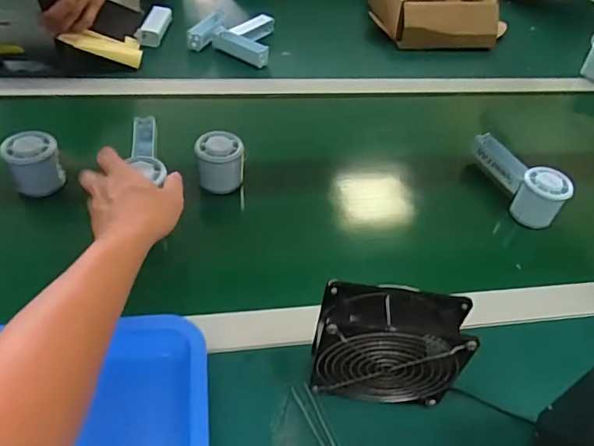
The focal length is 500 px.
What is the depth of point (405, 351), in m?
0.399
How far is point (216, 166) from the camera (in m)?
0.595
